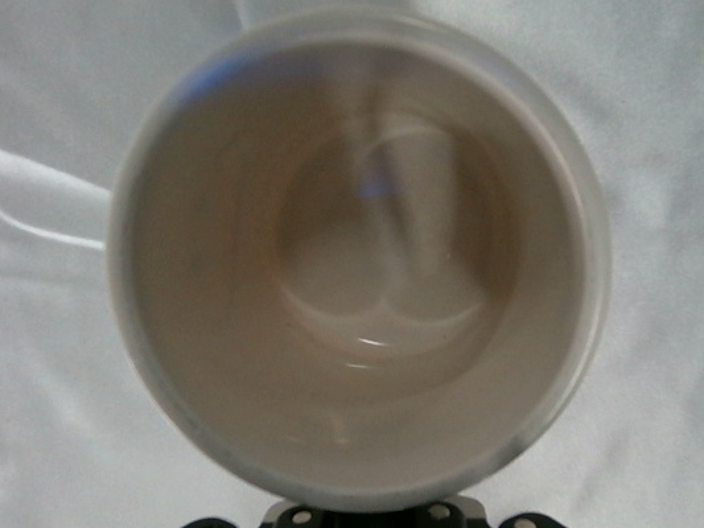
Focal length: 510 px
<question>The cup: how wide in cm? Digits only.</question>
<answer>10.9</answer>
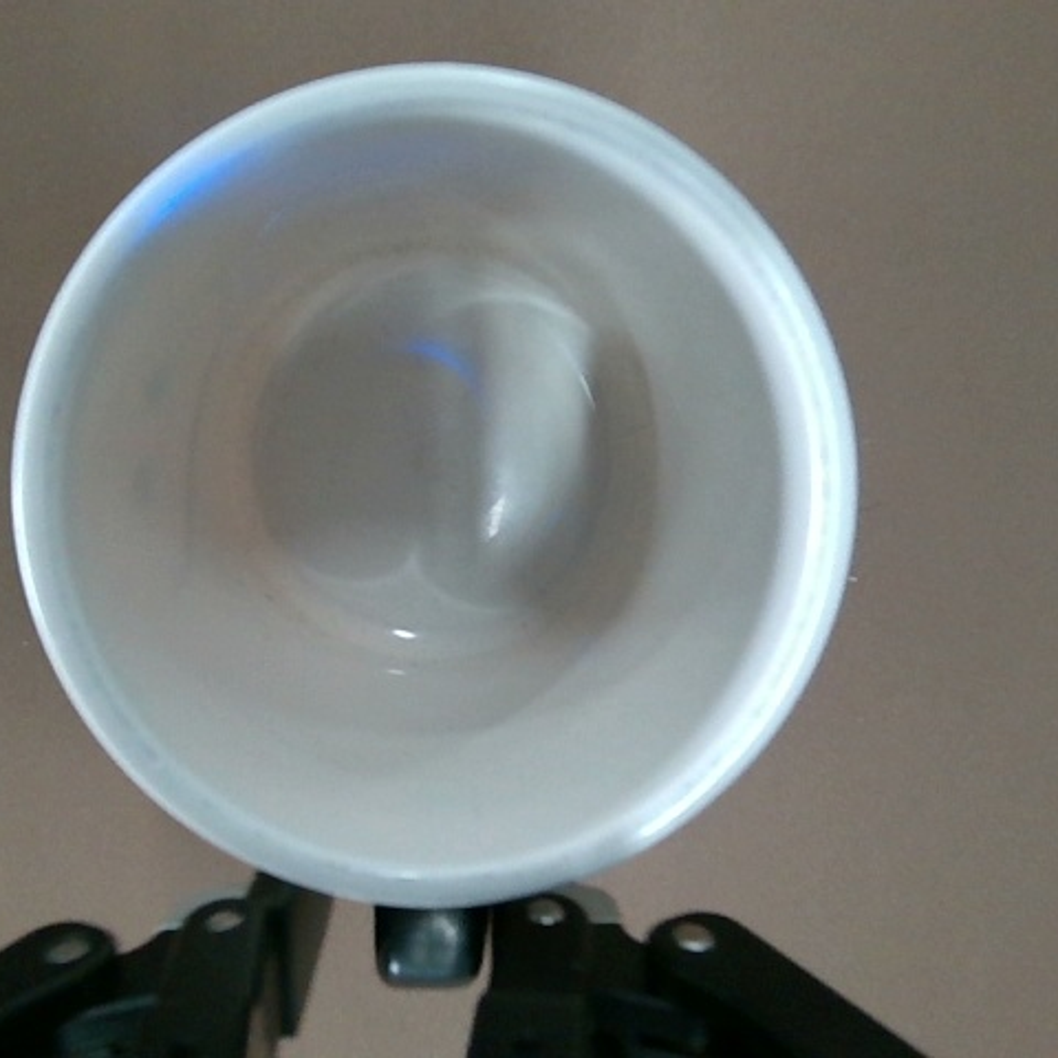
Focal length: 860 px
<question>The white mug: how wide in cm? Digits only.</question>
<answer>9.3</answer>
